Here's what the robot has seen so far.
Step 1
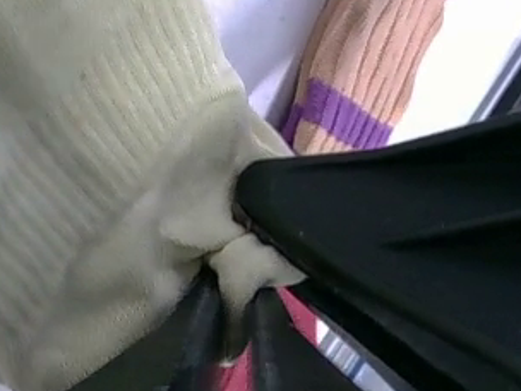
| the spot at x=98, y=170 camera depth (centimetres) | 11.2 |
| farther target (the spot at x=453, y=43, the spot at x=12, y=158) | spot at x=453, y=43 |
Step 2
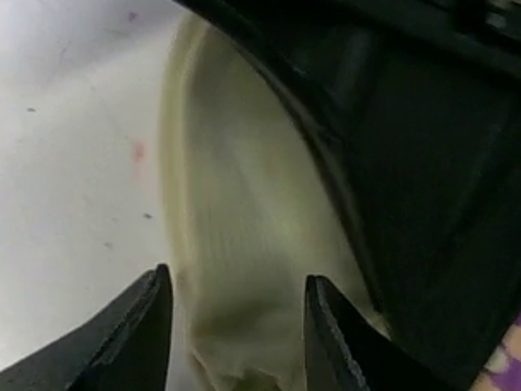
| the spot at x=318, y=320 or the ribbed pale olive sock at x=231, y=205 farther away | ribbed pale olive sock at x=231, y=205 |
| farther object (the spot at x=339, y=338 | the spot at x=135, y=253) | spot at x=135, y=253 |
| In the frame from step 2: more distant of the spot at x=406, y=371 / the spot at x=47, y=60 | spot at x=47, y=60 |
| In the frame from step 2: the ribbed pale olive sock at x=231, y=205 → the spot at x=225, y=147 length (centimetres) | 1.6 |
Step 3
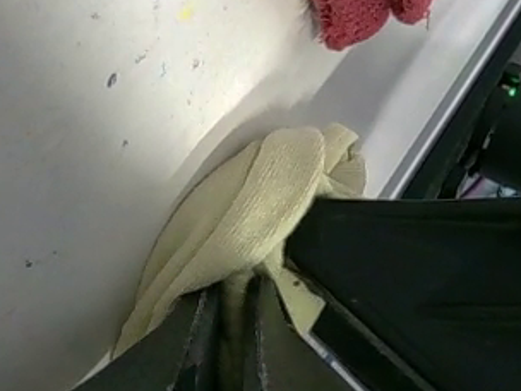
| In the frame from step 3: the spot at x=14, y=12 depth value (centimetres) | 8.0 |
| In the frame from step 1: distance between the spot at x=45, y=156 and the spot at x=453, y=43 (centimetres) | 24.7 |
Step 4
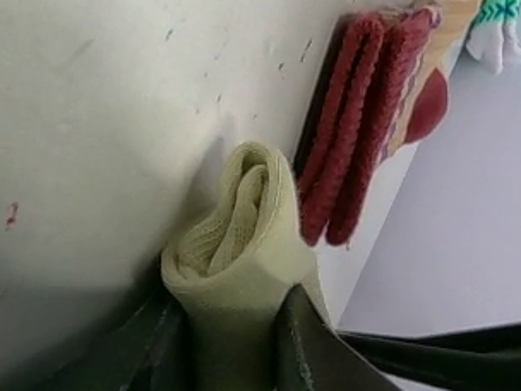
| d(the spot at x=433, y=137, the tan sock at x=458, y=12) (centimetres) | 36.7 |
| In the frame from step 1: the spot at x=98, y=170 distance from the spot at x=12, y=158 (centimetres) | 1.4 |
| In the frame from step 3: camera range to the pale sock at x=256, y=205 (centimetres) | 13.5 |
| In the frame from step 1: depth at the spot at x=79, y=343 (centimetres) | 12.3 |
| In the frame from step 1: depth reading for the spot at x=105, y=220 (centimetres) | 11.6 |
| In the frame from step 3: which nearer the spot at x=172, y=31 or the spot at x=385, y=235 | spot at x=172, y=31 |
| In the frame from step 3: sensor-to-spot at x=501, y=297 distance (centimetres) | 14.1 |
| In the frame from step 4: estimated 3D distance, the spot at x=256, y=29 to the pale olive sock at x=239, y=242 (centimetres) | 4.2 |
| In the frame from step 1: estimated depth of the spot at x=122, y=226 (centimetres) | 11.9 |
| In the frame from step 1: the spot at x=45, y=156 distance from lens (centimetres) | 10.7 |
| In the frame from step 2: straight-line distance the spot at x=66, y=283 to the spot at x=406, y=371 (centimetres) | 10.6 |
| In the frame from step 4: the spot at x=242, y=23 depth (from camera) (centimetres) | 12.4 |
